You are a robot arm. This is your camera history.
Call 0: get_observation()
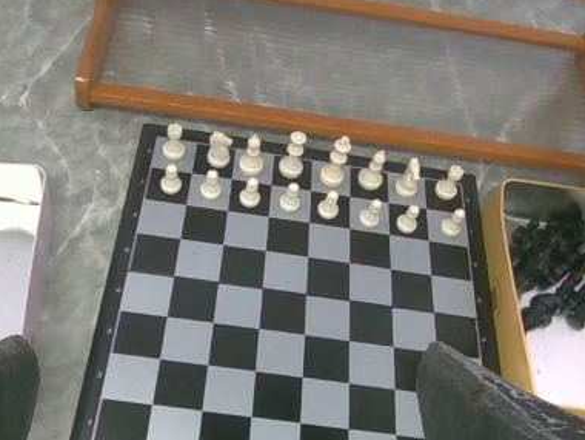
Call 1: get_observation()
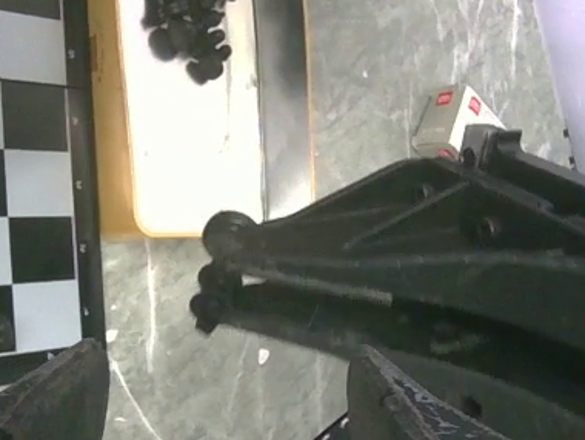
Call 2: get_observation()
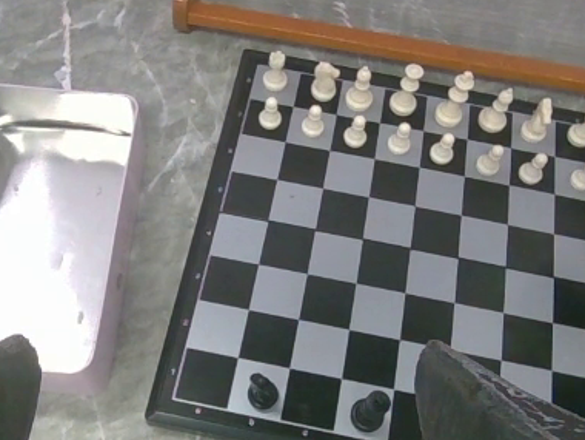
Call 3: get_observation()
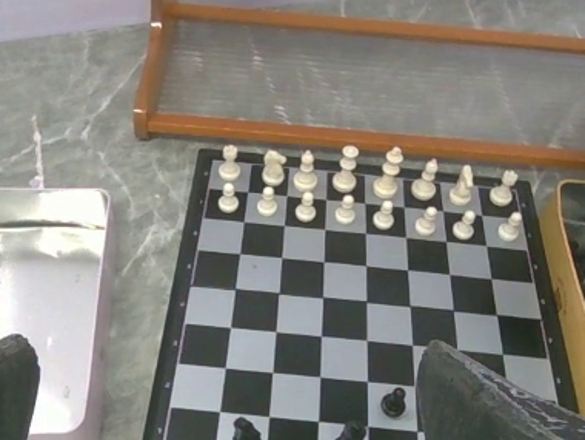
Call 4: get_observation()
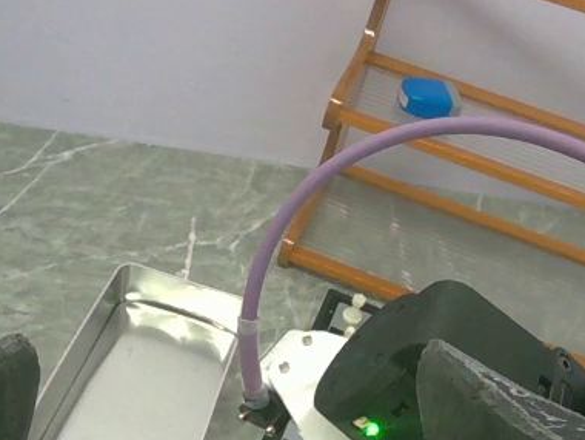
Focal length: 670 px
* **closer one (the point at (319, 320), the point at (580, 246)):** the point at (319, 320)
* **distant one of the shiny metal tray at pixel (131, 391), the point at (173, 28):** the point at (173, 28)
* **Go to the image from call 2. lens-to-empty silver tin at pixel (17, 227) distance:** 0.44 metres
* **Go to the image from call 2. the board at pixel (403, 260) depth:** 0.44 metres
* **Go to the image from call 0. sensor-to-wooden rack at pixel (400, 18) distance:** 0.70 metres
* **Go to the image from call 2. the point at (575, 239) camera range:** 0.46 metres
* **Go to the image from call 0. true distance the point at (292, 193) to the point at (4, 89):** 0.27 metres
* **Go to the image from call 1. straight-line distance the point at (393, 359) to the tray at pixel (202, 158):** 0.23 metres
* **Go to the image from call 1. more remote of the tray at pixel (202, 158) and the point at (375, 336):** the tray at pixel (202, 158)
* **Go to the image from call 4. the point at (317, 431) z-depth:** 0.30 metres
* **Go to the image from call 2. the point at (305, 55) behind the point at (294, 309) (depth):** 0.11 metres
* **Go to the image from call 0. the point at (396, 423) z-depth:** 0.43 metres
